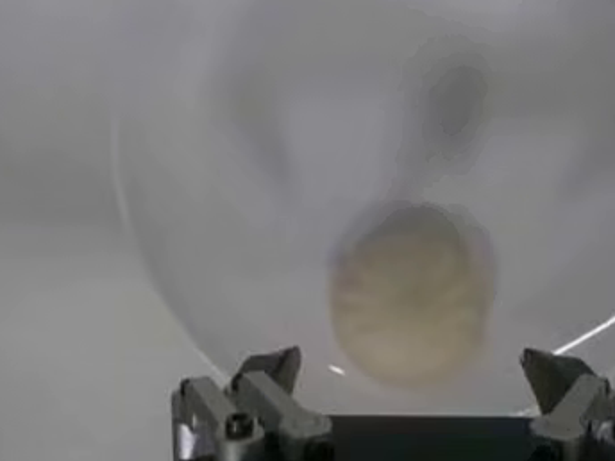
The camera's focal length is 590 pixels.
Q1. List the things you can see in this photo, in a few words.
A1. Gripper jaws, pale dish, round tan object

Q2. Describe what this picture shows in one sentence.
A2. A blurry view past a gripper's open dark jaws shows a round, tan, bun-like object on a pale, shiny dish or bowl.

Q3. I need to know if the spot at [113, 374] is closer than 20 cm to the camera. Yes or no?
A3. no

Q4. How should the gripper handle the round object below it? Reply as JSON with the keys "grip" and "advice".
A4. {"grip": "gentle", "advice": "Close the jaws slowly around its sides and stop at light contact, since it may be soft."}

Q5. The spot at [492, 263] is how far from the bun located at [412, 293]? I need it in cm.
A5. 4.7 cm

Q6. Camera-to-bun located at [412, 293] range? I need it in cm.
A6. 31.3 cm

